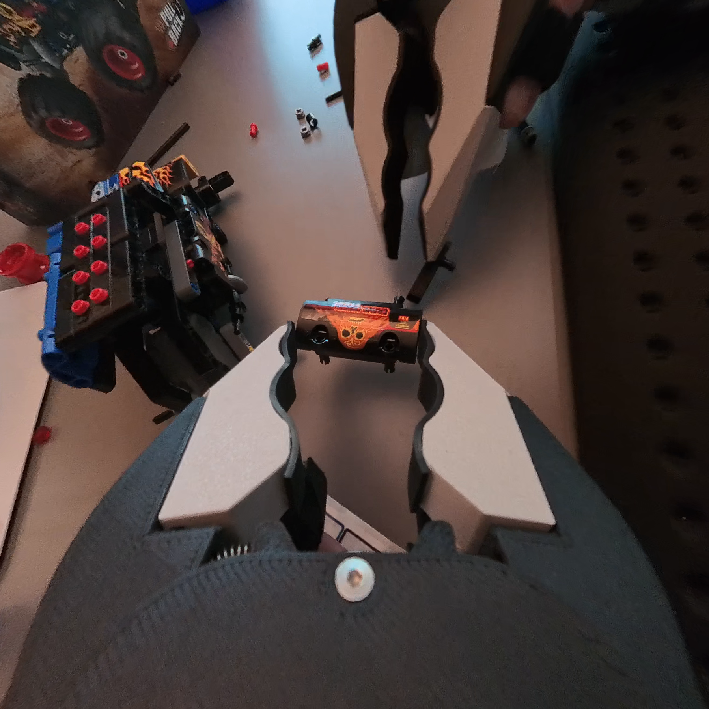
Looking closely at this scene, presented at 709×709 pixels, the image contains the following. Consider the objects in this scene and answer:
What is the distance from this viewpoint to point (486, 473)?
69 mm

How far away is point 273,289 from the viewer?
0.703 ft

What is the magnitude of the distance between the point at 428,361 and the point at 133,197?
15.6 cm

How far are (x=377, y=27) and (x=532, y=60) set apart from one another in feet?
0.221

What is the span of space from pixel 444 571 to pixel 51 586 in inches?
2.51

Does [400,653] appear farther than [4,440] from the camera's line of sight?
No

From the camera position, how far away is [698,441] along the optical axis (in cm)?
11.8

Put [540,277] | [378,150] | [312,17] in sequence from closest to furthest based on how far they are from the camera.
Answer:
[378,150] < [540,277] < [312,17]

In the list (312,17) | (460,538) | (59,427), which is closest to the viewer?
(460,538)

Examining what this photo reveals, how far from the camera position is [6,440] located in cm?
21.5

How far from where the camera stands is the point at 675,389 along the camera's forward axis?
126mm

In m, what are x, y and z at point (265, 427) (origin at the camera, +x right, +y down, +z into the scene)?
(-0.023, 0.019, 0.081)

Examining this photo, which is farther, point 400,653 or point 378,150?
point 378,150

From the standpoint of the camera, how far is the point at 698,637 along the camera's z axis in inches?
3.97

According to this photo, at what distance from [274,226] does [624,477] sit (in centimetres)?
24.3

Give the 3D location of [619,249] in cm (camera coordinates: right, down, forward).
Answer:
(12.7, -5.0, 15.1)

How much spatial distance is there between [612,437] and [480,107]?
5.60 inches

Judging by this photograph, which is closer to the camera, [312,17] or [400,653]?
[400,653]

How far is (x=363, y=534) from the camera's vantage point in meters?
0.150

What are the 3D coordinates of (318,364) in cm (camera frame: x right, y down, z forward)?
(-2.1, 0.7, 18.8)

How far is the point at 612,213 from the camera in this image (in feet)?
0.521

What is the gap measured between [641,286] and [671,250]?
2.4cm

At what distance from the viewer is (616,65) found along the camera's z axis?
0.188 m
